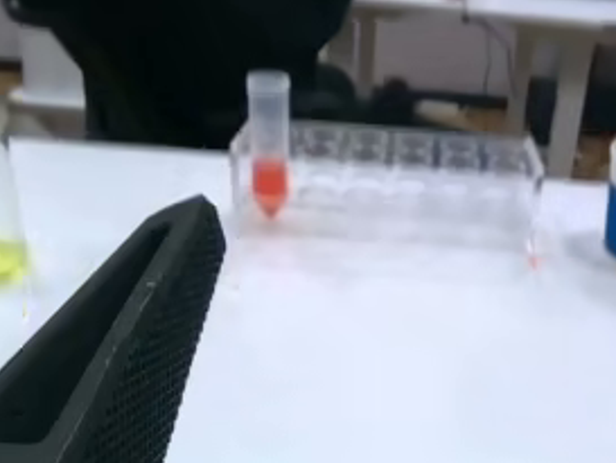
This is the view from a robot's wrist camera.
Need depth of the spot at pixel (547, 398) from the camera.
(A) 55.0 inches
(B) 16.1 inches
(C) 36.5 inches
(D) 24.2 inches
B
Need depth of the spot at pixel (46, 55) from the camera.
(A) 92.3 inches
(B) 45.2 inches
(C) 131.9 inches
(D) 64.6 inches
A
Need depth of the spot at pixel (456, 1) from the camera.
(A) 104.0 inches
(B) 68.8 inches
B
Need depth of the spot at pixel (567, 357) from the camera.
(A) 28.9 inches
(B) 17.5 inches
B
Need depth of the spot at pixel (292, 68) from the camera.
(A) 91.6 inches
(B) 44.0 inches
B
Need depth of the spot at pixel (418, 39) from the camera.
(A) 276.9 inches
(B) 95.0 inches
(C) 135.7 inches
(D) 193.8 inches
C
